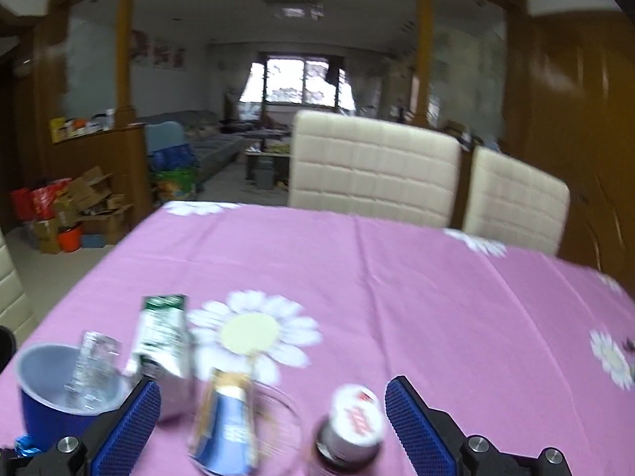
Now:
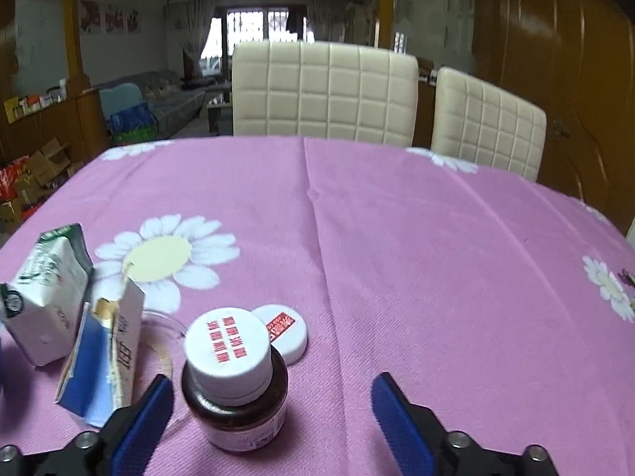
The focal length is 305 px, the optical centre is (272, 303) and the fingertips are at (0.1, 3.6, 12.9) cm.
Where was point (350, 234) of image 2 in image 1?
[405, 324]
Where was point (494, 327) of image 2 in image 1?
[511, 406]
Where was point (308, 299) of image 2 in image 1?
[377, 380]
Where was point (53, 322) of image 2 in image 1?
[179, 387]
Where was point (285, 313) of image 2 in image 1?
[362, 391]
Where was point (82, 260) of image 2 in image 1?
[185, 328]
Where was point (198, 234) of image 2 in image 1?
[282, 314]
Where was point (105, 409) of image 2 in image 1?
[229, 461]
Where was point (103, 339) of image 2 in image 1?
[222, 404]
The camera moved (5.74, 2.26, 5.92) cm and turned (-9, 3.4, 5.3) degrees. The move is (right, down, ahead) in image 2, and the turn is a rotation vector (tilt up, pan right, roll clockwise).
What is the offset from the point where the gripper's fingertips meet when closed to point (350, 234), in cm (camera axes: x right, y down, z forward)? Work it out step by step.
Same point in image 1: (405, 324)
Lens distortion: too large to triangulate
Depth by eye ≈ 26.3 cm
Right of the camera ≈ 7.0 cm
Down from the camera ≈ -6.1 cm
From the fingertips = (right, down, depth) - fingertips = (7.0, -6.1, 26.3) - (0.1, 3.6, 12.9) = (6.9, -9.7, 13.4) cm
Would closing now pinch that exact spot? no
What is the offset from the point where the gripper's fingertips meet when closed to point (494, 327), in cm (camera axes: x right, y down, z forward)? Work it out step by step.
Same point in image 1: (511, 406)
Lens distortion: too large to triangulate
Depth by eye ≈ 18.9 cm
Right of the camera ≈ 17.1 cm
Down from the camera ≈ 1.9 cm
From the fingertips = (right, down, depth) - fingertips = (17.1, 1.9, 18.9) - (0.1, 3.6, 12.9) = (17.0, -1.7, 6.0) cm
Would closing now pinch that exact spot? no
